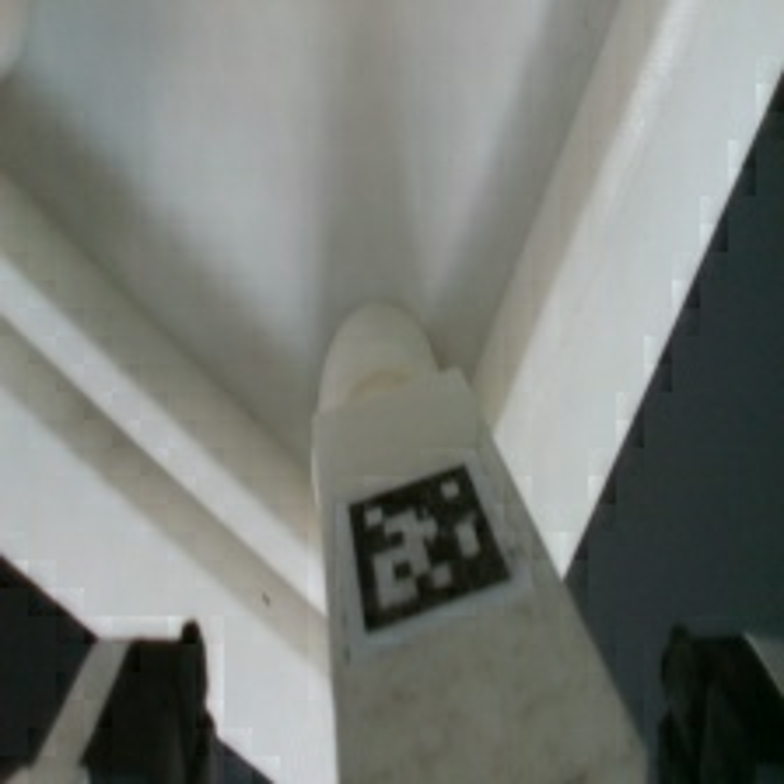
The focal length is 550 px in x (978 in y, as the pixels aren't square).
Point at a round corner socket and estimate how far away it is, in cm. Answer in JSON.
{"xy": [379, 348], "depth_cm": 12.6}
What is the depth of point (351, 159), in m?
0.139
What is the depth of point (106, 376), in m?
0.116
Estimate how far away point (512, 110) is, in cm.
14.0
